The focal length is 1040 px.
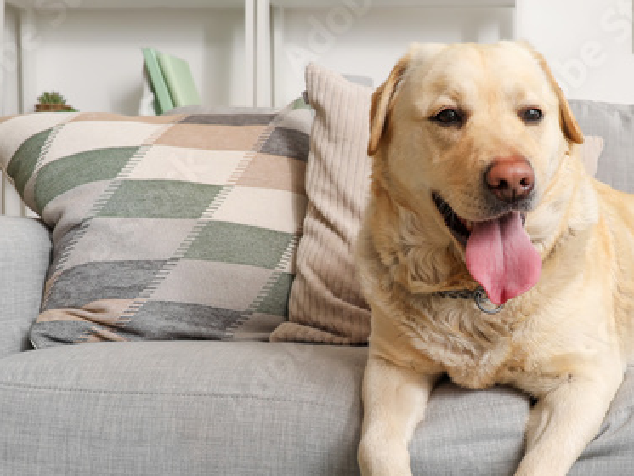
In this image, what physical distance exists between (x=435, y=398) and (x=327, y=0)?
243 cm

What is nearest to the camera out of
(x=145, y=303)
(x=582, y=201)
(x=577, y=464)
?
(x=577, y=464)

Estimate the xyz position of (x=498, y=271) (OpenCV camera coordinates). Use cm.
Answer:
(24, 4, 133)

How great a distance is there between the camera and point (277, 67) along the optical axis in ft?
12.4

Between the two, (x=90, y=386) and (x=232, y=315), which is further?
(x=232, y=315)

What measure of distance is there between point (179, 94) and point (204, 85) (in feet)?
0.91

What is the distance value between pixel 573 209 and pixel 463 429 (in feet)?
1.25

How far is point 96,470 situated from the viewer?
1413 millimetres

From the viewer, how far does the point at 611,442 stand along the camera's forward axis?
1283 mm

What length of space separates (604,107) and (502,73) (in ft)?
2.62

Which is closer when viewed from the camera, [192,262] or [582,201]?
[582,201]

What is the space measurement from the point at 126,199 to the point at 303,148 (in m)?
0.35

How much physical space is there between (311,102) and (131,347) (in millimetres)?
630

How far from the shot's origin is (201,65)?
12.7ft

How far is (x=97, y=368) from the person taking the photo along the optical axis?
59.3 inches

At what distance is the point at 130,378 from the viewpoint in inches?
58.0

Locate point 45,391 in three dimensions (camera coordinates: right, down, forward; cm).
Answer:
(-36, 21, 146)

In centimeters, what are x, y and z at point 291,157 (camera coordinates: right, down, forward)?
(-4, -15, 205)

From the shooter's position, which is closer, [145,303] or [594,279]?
[594,279]

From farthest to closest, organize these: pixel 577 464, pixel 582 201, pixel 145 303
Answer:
pixel 145 303, pixel 582 201, pixel 577 464

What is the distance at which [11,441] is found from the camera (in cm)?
144

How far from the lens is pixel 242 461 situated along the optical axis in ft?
4.52

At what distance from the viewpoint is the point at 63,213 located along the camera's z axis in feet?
6.39
